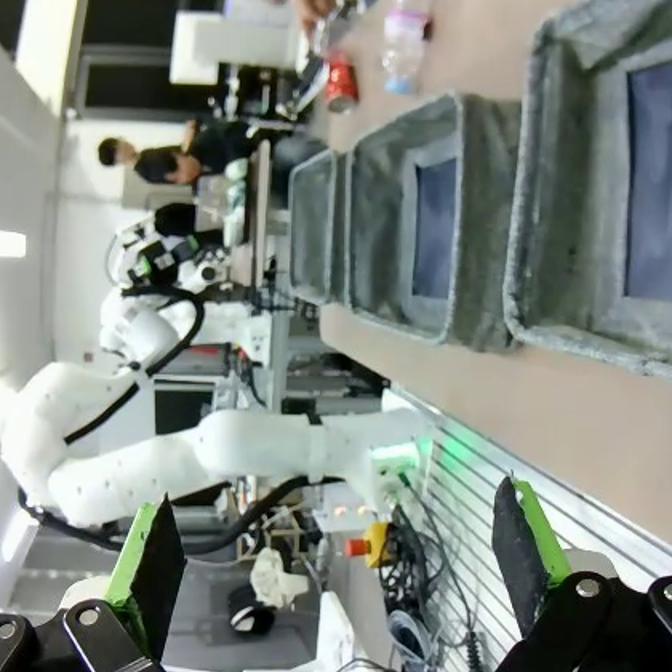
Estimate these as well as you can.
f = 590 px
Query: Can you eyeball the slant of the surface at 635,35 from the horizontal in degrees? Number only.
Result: 85
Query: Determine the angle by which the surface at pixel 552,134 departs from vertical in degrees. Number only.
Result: 12
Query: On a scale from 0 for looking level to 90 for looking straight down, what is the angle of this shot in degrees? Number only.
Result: 15
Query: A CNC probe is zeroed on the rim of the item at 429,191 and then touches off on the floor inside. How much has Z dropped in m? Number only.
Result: 0.076
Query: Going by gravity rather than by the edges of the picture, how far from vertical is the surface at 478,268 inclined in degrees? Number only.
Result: 9
